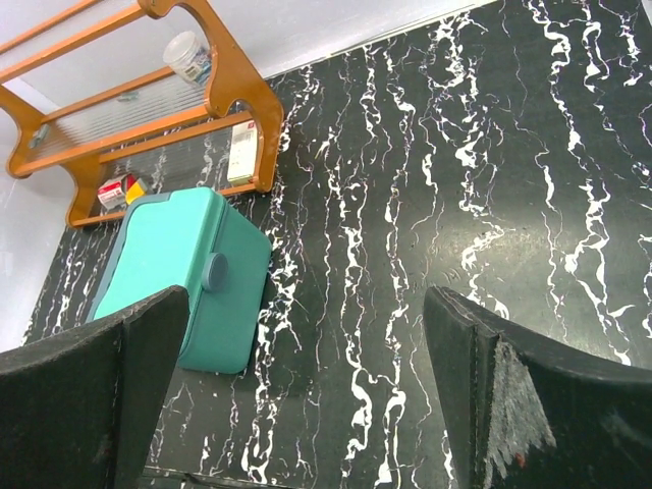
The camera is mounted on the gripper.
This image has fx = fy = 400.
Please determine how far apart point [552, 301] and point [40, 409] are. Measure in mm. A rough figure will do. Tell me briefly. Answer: Somewhere around 454 mm.
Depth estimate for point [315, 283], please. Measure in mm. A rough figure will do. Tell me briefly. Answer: Roughly 554 mm.
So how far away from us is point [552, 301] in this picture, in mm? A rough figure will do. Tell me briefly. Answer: 419 mm, roughly.
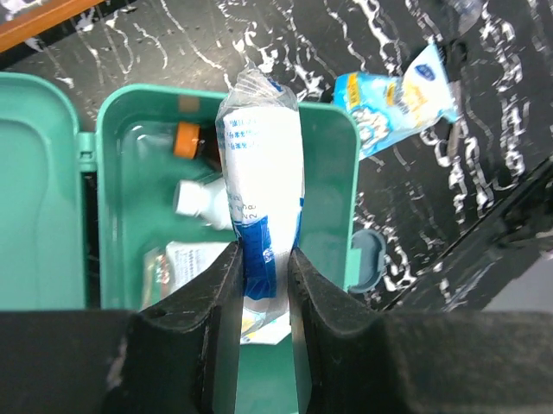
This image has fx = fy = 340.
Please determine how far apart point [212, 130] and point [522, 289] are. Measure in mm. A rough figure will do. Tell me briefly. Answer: Somewhere around 533 mm.
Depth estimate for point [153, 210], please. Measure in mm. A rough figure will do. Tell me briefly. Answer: Roughly 294 mm.
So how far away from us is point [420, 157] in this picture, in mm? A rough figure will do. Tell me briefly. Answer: 402 mm, roughly.
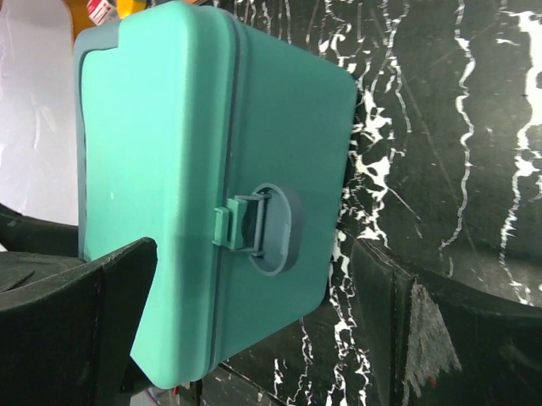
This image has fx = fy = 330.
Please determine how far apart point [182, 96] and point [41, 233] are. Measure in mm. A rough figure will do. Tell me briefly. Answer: Somewhere around 226 mm.
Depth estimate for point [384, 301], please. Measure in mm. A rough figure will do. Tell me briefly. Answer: Roughly 108 mm.
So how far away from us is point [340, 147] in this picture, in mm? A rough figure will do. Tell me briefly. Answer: 251 mm, roughly.
